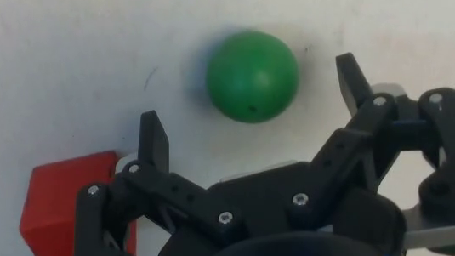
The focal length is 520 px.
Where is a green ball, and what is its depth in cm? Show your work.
Pixel: (252, 80)
Edge pixels: (207, 76), (298, 76)
Size in pixels = 298 - 207 = 91 px
Physical size ≈ 4.2 cm
Distance from the camera = focal length * physical size / size in pixels = 520 * 4.2 / 91 = 24.0 cm
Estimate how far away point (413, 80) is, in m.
0.281
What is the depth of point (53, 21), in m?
0.247
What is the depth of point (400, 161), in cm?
31.9
